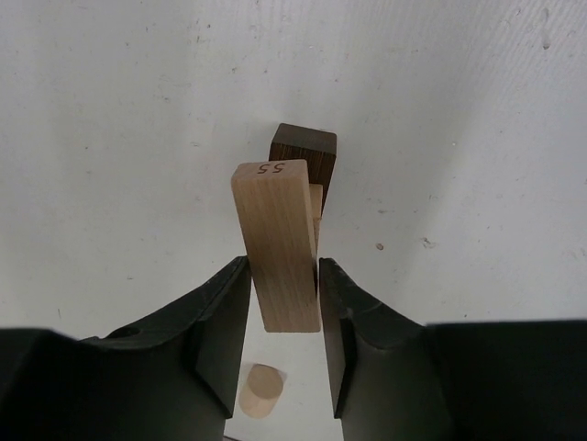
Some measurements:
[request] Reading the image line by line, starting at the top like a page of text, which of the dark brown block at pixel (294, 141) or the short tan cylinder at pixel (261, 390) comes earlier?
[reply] the dark brown block
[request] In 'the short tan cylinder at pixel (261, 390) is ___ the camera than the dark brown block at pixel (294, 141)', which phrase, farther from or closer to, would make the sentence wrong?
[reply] closer to
